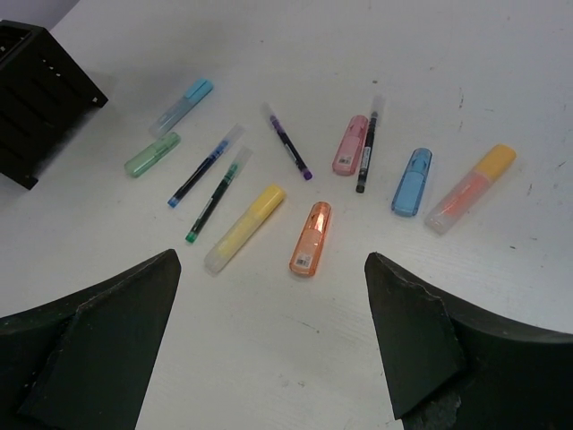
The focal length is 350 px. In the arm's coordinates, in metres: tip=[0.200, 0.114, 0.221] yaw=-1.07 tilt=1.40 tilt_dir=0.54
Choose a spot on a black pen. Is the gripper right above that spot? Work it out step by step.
Black pen: at (379, 100)
Spot straight below the gripper: (331, 345)
Gap right in the image ≈ 0.080 m
Gap up in the image ≈ 0.295 m
Image right, in the arm's axes = (cos(yaw), sin(yaw)) = (cos(-1.07), sin(-1.07)) = (0.480, -0.877)
Image up, in the arm's axes = (-sin(yaw), cos(yaw)) = (0.877, 0.480)
Move = gap right × image right + gap up × image up = 0.080 × (0.480, -0.877) + 0.295 × (0.877, 0.480) = (0.297, 0.071) m
Target = tip + move = (0.200, 0.114) + (0.297, 0.071) = (0.497, 0.185) m
Distance to move = √(0.297² + 0.071²) = 0.305 m
Lined up (within 0.02 m)? 0.305 ≥ 0.02, so no
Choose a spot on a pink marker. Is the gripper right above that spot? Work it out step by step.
Pink marker: at (346, 159)
Spot straight below the gripper: (331, 345)
Gap right in the image ≈ 0.032 m
Gap up in the image ≈ 0.200 m
Image right, in the arm's axes = (cos(yaw), sin(yaw)) = (cos(-1.07), sin(-1.07)) = (0.480, -0.877)
Image up, in the arm's axes = (-sin(yaw), cos(yaw)) = (0.877, 0.480)
Move = gap right × image right + gap up × image up = 0.032 × (0.480, -0.877) + 0.200 × (0.877, 0.480) = (0.191, 0.068) m
Target = tip + move = (0.200, 0.114) + (0.191, 0.068) = (0.391, 0.182) m
Distance to move = √(0.191² + 0.068²) = 0.203 m
Lined up (within 0.02 m)? 0.203 ≥ 0.02, so no
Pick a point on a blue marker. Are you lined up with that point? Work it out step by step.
Blue marker: at (406, 201)
Spot straight below the gripper: (331, 345)
Gap right in the image ≈ 0.088 m
Gap up in the image ≈ 0.136 m
Image right, in the arm's axes = (cos(yaw), sin(yaw)) = (cos(-1.07), sin(-1.07)) = (0.480, -0.877)
Image up, in the arm's axes = (-sin(yaw), cos(yaw)) = (0.877, 0.480)
Move = gap right × image right + gap up × image up = 0.088 × (0.480, -0.877) + 0.136 × (0.877, 0.480) = (0.162, -0.012) m
Target = tip + move = (0.200, 0.114) + (0.162, -0.012) = (0.362, 0.102) m
Distance to move = √(0.162² + (-0.012)²) = 0.162 m
Lined up (within 0.02 m)? 0.162 ≥ 0.02, so no
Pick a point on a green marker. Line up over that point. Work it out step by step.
Green marker: at (245, 152)
Spot straight below the gripper: (331, 345)
Gap right in the image ≈ -0.096 m
Gap up in the image ≈ 0.242 m
Image right, in the arm's axes = (cos(yaw), sin(yaw)) = (cos(-1.07), sin(-1.07)) = (0.480, -0.877)
Image up, in the arm's axes = (-sin(yaw), cos(yaw)) = (0.877, 0.480)
Move = gap right × image right + gap up × image up = -0.096 × (0.480, -0.877) + 0.242 × (0.877, 0.480) = (0.166, 0.200) m
Target = tip + move = (0.200, 0.114) + (0.166, 0.200) = (0.366, 0.314) m
Distance to move = √(0.166² + 0.200²) = 0.260 m
Lined up to begin with (within 0.02 m)? 0.260 ≥ 0.02, so no
